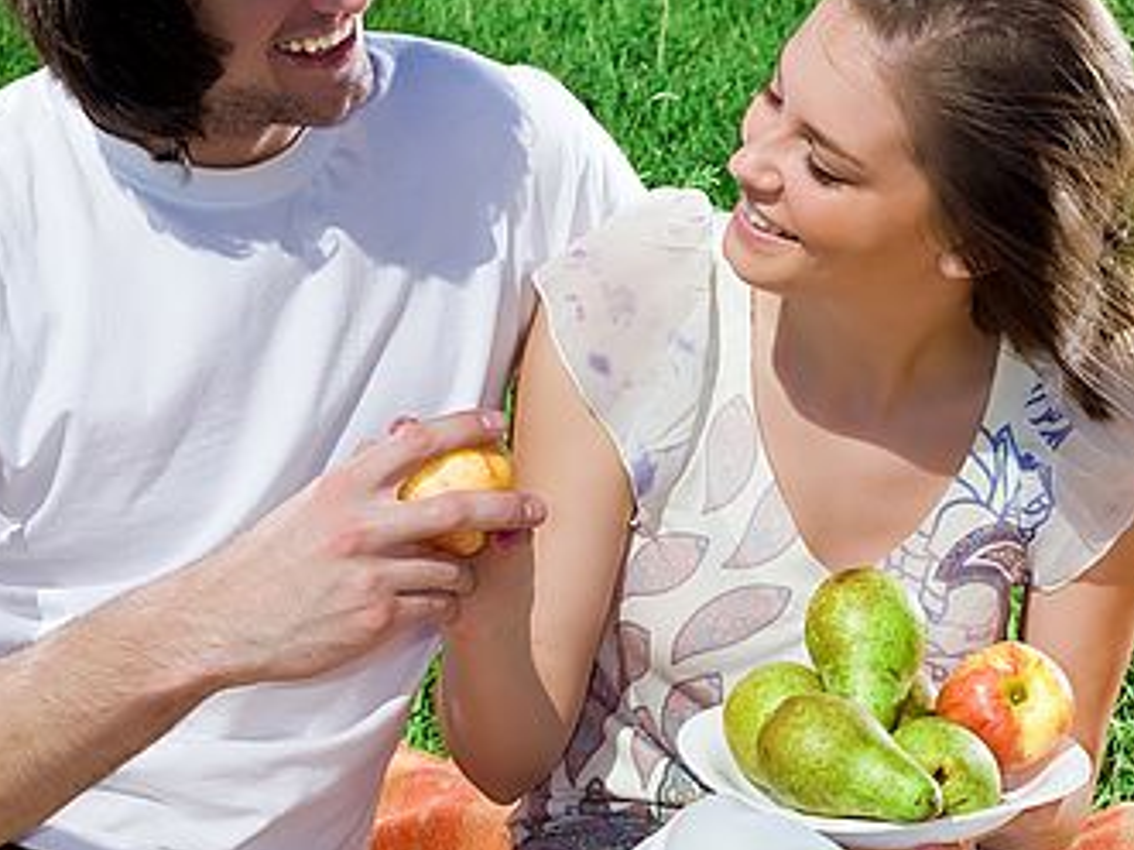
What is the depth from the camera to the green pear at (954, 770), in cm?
279.5
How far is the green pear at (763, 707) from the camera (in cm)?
280.1
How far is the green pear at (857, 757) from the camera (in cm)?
273.8
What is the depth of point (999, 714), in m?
2.885
